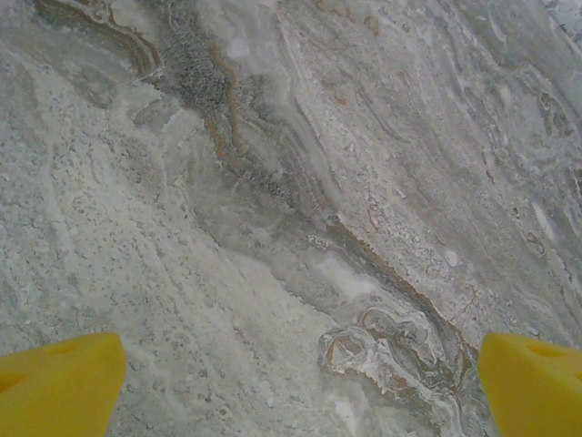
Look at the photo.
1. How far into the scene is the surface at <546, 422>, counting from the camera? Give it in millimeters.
Approximately 70mm.
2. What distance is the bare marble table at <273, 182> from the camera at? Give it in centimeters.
Approximately 18.1cm.
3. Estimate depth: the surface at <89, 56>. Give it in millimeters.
Approximately 156mm.
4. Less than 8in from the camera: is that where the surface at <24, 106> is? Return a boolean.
True
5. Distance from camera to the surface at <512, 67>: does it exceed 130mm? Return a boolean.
True
